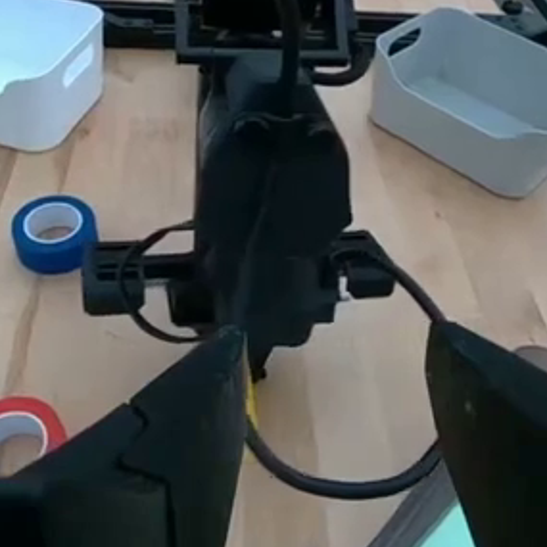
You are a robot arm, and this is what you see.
Operator: After the wrist spins the camera 180 degrees about its viewing axis, where does the blue roll appear, right or left?
Robot: Right.
Operator: Would the blue roll mostly fit inside a crop of the image's left half?
Robot: Yes.
